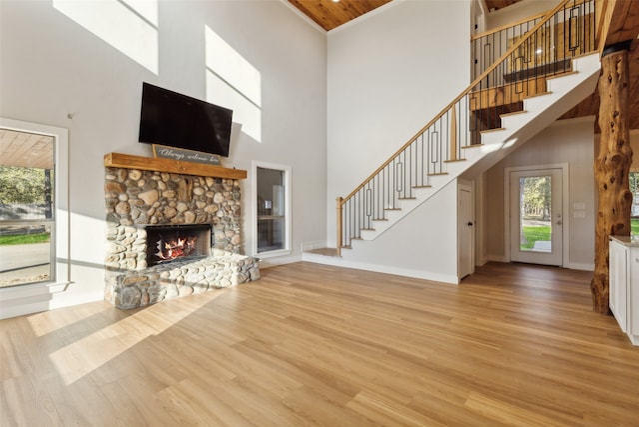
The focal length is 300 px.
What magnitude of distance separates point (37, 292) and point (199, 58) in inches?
158

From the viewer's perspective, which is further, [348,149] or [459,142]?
[348,149]

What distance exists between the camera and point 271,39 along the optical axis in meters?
6.19

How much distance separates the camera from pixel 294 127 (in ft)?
21.9

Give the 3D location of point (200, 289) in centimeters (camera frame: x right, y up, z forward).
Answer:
(-170, -108, 423)

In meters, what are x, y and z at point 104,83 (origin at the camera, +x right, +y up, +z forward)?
(-2.86, 1.73, 3.96)

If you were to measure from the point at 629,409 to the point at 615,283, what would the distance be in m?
1.68

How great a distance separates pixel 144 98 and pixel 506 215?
735 cm

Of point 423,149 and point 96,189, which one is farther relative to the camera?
point 423,149

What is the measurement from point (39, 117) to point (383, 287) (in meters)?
4.87

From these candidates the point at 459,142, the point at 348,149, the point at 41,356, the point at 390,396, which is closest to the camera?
the point at 390,396

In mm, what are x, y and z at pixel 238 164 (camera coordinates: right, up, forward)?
(-1521, 915, 5559)

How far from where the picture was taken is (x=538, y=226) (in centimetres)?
641

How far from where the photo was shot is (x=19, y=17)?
10.9ft

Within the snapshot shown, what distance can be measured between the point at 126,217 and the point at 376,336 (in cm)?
357

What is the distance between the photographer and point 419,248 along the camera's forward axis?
5.08m

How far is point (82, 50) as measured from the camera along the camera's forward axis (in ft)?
12.4

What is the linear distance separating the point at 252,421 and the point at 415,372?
46.1 inches

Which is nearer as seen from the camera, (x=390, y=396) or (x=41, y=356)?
(x=390, y=396)

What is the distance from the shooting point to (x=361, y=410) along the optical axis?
5.71 feet

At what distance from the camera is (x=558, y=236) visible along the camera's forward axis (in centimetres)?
615

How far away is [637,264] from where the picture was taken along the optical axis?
2.50 metres

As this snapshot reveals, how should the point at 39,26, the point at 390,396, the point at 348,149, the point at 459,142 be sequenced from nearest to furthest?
the point at 390,396
the point at 39,26
the point at 459,142
the point at 348,149
